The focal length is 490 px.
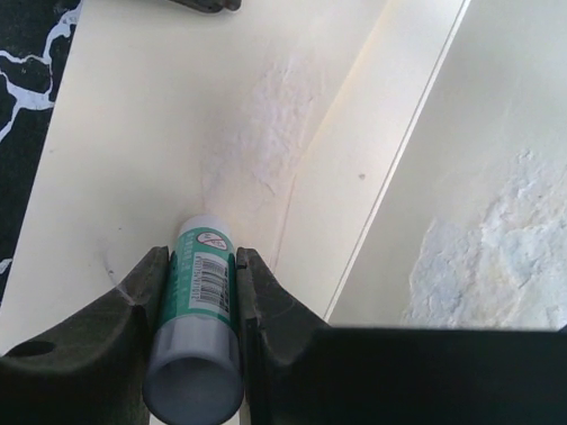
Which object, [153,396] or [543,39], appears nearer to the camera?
[153,396]

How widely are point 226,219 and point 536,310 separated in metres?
0.104

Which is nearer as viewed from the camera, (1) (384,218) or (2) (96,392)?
(2) (96,392)

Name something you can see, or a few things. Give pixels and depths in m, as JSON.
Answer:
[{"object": "green-labelled glue stick", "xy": [200, 286], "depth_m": 0.114}, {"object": "cream envelope", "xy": [134, 116], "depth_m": 0.153}]

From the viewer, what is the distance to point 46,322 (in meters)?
0.171

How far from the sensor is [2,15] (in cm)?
14.6

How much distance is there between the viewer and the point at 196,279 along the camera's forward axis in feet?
0.382

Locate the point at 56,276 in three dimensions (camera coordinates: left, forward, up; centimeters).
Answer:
(8.1, 16.6, -2.3)

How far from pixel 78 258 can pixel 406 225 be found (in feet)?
0.365

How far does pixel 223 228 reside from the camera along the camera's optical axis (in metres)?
0.153

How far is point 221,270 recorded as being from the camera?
124 mm

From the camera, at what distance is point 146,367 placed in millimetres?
97

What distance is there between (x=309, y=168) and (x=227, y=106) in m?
0.032

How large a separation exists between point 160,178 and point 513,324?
12.5 centimetres

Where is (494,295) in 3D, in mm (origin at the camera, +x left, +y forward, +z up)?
(-67, 166, -27)

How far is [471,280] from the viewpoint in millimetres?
165

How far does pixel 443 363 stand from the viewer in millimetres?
34

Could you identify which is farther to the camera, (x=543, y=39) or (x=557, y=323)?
(x=557, y=323)
